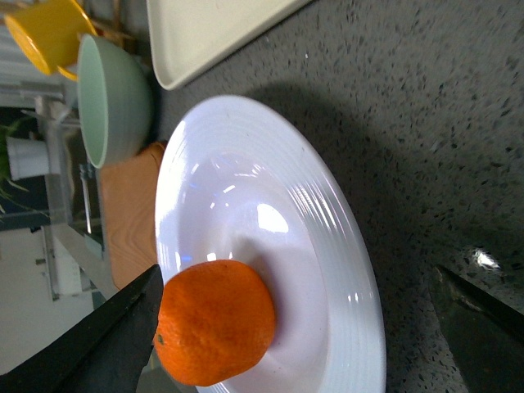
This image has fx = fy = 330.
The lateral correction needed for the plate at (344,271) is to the right.
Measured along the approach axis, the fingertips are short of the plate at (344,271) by 1.6 cm.
